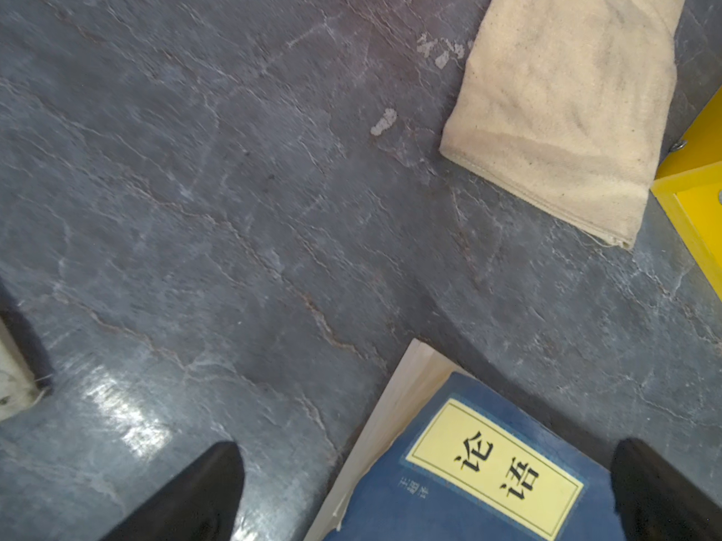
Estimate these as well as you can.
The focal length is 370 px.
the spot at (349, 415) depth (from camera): 6.8in.
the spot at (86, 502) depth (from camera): 6.1in.
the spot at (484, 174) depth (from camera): 7.4in.
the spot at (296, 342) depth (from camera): 6.7in.
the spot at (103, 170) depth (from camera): 6.3in.
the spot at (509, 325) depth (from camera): 7.6in.
